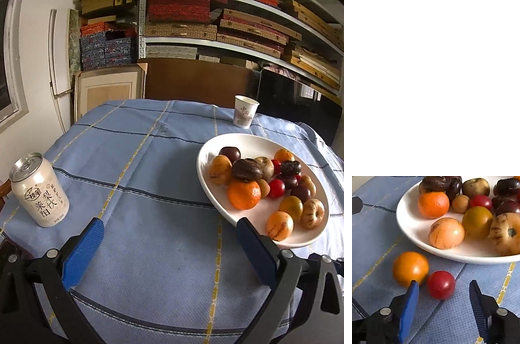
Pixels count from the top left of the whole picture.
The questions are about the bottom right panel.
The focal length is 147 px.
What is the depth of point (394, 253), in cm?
19.7
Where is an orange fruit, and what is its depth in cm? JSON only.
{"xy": [410, 268], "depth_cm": 14.0}
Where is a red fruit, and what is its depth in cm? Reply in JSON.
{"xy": [440, 285], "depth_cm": 12.9}
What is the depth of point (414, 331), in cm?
12.2
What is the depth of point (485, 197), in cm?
19.2
